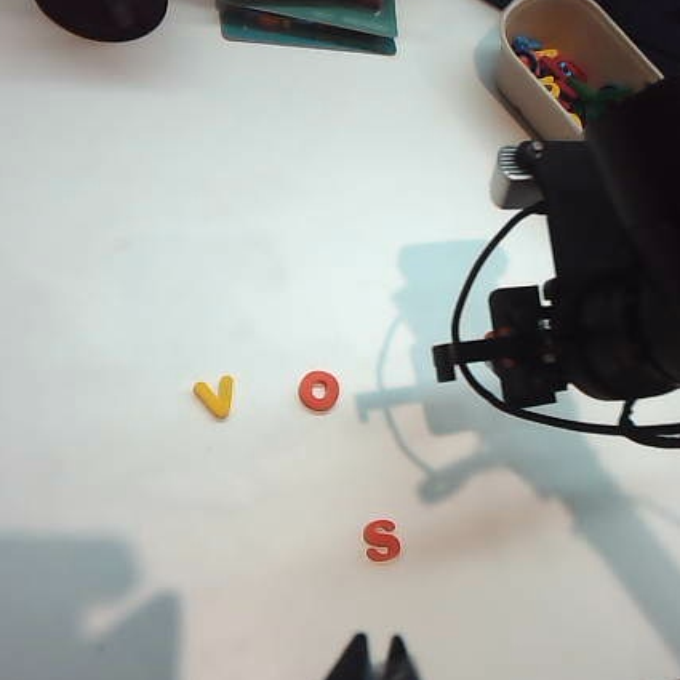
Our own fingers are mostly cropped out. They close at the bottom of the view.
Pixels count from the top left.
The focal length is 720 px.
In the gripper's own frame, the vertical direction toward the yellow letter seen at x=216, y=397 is down.
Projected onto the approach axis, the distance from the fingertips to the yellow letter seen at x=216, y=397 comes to 12 inches.
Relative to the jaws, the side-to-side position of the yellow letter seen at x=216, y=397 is 5 inches left.
